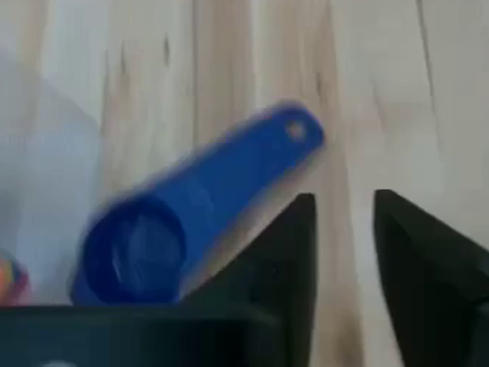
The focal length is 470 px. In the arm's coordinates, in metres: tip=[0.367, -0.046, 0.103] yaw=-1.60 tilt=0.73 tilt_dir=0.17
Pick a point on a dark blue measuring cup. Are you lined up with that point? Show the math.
Dark blue measuring cup: at (154, 233)
Going straight down, the gripper lands at: (366, 258)
Offset right in the image ≈ -0.094 m
Offset up in the image ≈ 0.011 m
Image right, in the arm's axes = (cos(yaw), sin(yaw)) = (cos(-1.60), sin(-1.60)) = (-0.029, -1.000)
Image up, in the arm's axes = (-sin(yaw), cos(yaw)) = (1.000, -0.029)
Move = offset right · image right + offset up · image up = -0.094 · (-0.029, -1.000) + 0.011 · (1.000, -0.029) = (0.014, 0.094) m
New position = tip + move = (0.367, -0.046) + (0.014, 0.094) = (0.381, 0.048) m
Distance to move = √(0.014² + 0.094²) = 0.095 m
Lined up (within 0.02 m)? 0.095 ≥ 0.02, so no
